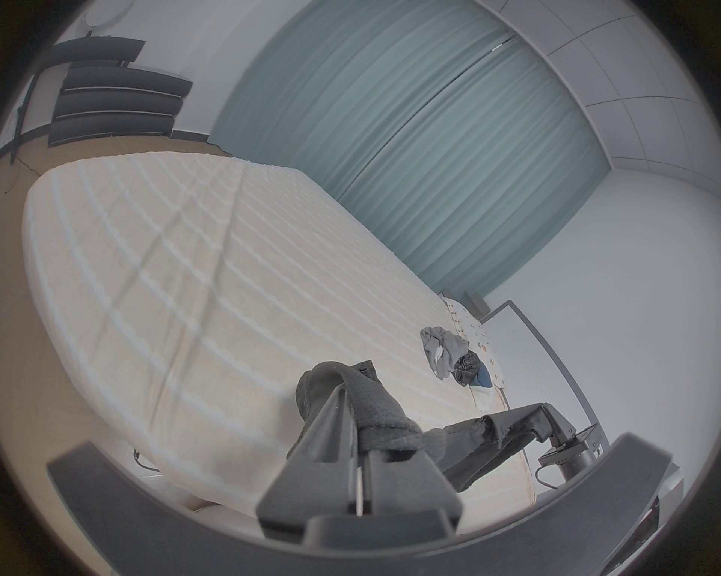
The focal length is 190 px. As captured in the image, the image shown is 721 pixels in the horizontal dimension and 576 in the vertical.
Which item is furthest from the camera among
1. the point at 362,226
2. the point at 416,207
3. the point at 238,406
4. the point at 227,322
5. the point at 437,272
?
the point at 437,272

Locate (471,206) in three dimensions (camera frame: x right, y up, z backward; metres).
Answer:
(0.944, 0.682, -1.432)

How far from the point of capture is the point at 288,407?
0.248m

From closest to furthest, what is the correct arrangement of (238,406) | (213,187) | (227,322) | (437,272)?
(238,406), (227,322), (213,187), (437,272)

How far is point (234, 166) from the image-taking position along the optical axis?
1.970 feet

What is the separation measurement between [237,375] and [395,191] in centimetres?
161.4

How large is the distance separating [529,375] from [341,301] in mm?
1311

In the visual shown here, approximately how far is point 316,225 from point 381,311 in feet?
1.405

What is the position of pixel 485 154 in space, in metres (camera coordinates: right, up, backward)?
(1.027, 1.080, -1.213)

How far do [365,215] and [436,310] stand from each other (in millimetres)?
974

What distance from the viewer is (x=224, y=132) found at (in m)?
1.382

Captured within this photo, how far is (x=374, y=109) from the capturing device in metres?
1.188

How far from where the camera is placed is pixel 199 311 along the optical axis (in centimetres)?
24.1

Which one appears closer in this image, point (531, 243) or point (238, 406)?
point (238, 406)

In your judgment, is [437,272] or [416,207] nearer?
[416,207]

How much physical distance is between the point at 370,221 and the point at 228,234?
4.514ft

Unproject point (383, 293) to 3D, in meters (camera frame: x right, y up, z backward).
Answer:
(0.095, -0.023, -0.766)

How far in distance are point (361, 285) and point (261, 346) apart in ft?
1.416

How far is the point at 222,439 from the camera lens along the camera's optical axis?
0.160 metres

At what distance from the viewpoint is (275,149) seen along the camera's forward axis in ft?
4.667

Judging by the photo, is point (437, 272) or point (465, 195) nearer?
point (465, 195)

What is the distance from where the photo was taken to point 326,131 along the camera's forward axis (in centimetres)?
131.6

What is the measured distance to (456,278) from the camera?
174.7 centimetres
